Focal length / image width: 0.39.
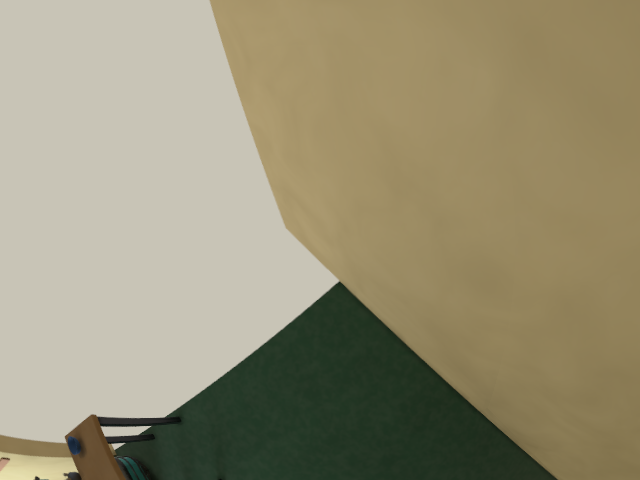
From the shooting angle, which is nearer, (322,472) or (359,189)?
(359,189)

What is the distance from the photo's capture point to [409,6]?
0.892ft

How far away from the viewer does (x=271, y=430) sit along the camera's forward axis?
4.024 ft

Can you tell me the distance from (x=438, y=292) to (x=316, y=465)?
130.1 centimetres

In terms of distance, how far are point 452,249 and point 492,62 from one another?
483 mm

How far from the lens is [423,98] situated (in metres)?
0.403

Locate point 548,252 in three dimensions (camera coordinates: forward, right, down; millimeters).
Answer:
(351, 461, 25)

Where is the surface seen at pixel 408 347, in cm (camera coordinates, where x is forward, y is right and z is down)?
(143.7, 57.3, 69.6)

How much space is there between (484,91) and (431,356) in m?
1.357

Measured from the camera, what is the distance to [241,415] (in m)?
1.287

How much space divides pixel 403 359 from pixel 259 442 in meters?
1.080

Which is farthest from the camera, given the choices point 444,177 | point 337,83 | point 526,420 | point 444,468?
point 444,468

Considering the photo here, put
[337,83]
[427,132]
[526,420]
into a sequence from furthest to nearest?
[526,420]
[337,83]
[427,132]

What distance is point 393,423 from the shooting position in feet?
3.880

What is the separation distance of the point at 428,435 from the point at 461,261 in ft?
4.196

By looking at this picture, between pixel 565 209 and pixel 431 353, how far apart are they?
1165 millimetres

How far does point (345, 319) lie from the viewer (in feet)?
5.232

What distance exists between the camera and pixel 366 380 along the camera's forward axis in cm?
136.0

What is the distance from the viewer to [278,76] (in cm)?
71.6

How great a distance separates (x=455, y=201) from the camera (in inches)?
20.02

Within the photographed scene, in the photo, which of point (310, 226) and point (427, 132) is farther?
point (310, 226)

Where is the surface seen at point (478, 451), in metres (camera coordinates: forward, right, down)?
(0.951, 1.024, 1.367)

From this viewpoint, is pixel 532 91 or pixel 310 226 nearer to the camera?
pixel 532 91
